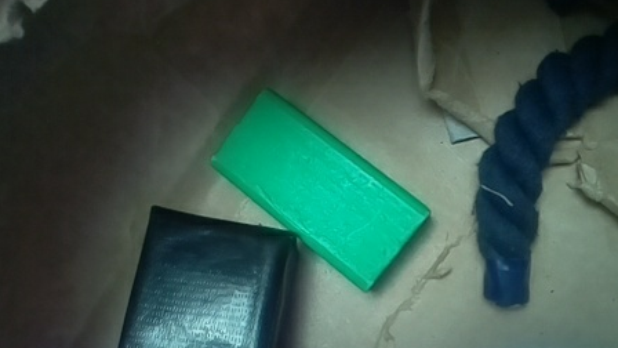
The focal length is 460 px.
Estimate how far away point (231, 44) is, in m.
0.139
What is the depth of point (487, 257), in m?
0.124
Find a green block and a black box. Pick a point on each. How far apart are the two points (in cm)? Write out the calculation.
Green block: pixel (323, 187), depth: about 12.9 cm
Black box: pixel (208, 301), depth: about 12.2 cm
Difference across the image: about 4.4 cm
Depth difference = 12.9 - 12.2 = 0.7 cm
Straight-line distance = sqrt(difference across the image^2 + depth difference^2) = sqrt(4.4^2 + 0.7^2) = 4.5 cm
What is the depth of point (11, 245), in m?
0.120
